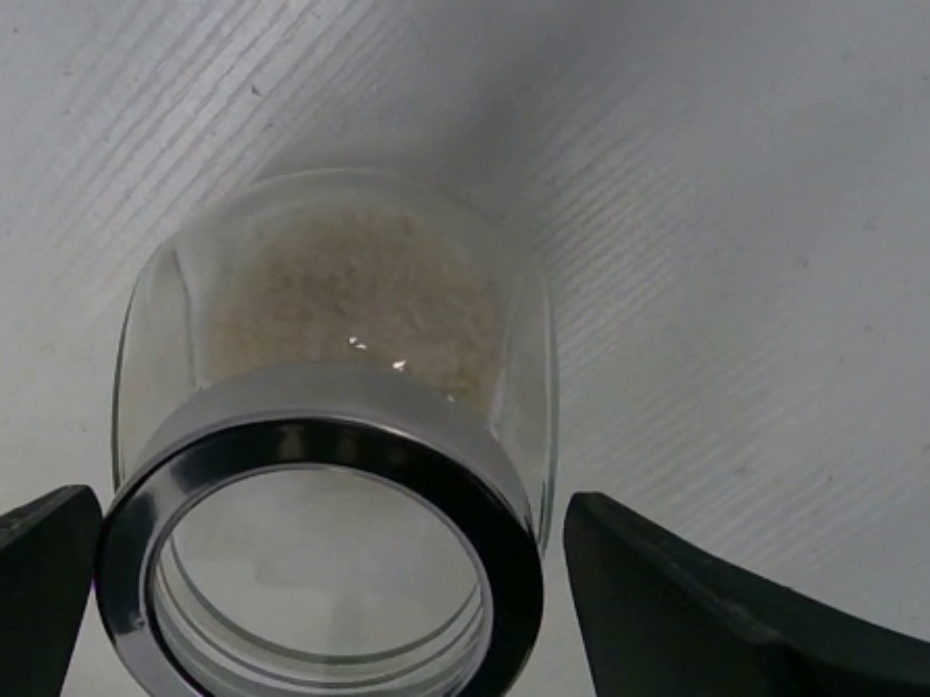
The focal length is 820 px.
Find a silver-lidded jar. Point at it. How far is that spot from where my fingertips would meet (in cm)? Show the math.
Where the fingertips would meet: pixel (331, 506), depth ≈ 14.9 cm
Silver-lidded jar: pixel (350, 317), depth ≈ 20.1 cm
Ahead = object depth − fingertip depth = 20.1 − 14.9 = 5.2 cm
Right of the fingertips ≈ 0.3 cm
Down from the fingertips ≈ -4.1 cm
Distance = √(ahead² + right² + down²) = √(5.2² + 0.3² + (-4.1)²) = 6.6 cm
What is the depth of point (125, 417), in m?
0.23
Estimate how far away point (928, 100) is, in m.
0.18
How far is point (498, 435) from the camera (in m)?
0.22
